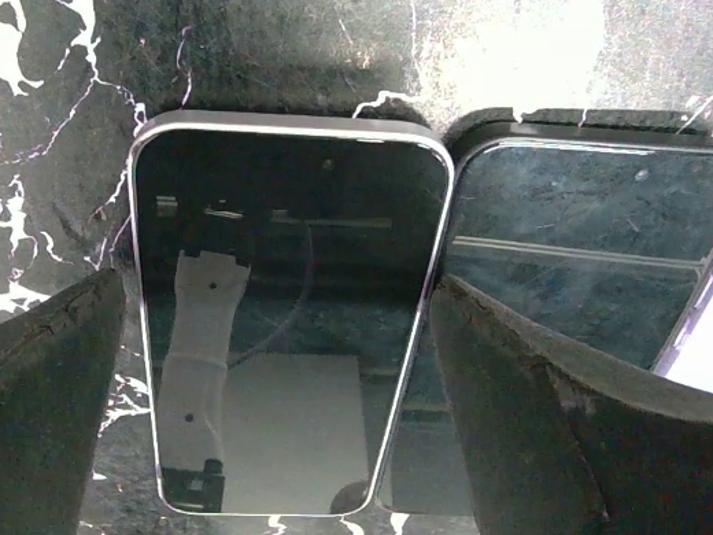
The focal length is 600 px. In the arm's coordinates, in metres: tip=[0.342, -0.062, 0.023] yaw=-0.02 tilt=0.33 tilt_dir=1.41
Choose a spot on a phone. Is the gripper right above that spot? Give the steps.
Phone: at (289, 206)
Where the gripper would land: (276, 282)
Gap right in the picture ≈ 0.004 m
Gap up in the picture ≈ 0.024 m
Picture right, in the arm's axes = (cos(yaw), sin(yaw)) = (cos(-0.02), sin(-0.02)) = (1.000, -0.020)
Picture up, in the arm's axes = (-sin(yaw), cos(yaw)) = (0.020, 1.000)
Move = gap right × picture right + gap up × picture up = 0.004 × (1.000, -0.020) + 0.024 × (0.020, 1.000) = (0.004, 0.024) m
New position = tip + move = (0.342, -0.062) + (0.004, 0.024) = (0.346, -0.038) m
Distance to move = √(0.004² + 0.024²) = 0.024 m
Lined up (within 0.02 m)? 0.024 ≥ 0.02, so no
